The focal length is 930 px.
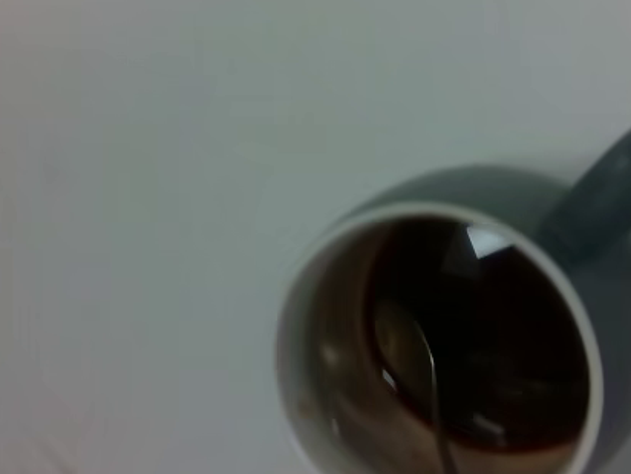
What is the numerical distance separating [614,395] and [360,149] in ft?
0.404

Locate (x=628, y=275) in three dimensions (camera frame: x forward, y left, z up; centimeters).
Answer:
(25.0, -8.1, -1.0)

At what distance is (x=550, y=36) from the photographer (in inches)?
10.90

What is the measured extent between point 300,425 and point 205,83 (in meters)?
0.140

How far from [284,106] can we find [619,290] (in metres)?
0.129

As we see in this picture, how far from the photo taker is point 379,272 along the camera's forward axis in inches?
11.43

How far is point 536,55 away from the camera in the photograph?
27.9cm

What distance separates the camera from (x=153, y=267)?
1.121 ft

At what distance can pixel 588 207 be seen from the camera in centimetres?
21.3

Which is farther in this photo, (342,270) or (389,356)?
(389,356)

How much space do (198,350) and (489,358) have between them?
0.108 m

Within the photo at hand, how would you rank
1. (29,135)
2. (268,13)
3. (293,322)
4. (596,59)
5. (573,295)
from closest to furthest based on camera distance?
(573,295) → (293,322) → (596,59) → (268,13) → (29,135)

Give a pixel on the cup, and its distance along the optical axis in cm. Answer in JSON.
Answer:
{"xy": [622, 292], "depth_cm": 23.5}

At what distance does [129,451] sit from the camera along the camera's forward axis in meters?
0.355

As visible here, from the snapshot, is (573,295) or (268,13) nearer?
(573,295)

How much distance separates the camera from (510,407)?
28.5cm

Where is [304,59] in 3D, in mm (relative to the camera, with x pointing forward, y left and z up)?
(309, 4, 59)

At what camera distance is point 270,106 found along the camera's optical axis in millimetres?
316
